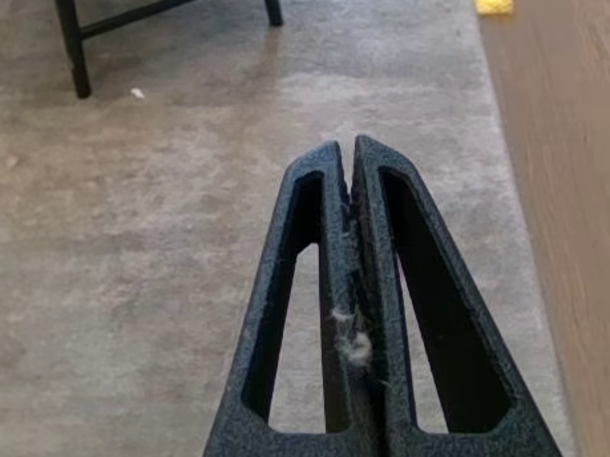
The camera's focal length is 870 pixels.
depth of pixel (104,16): 1.69m.
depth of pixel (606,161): 1.44m.
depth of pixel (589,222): 1.36m.
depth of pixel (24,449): 1.15m.
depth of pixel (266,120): 1.50m.
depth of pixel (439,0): 1.69m.
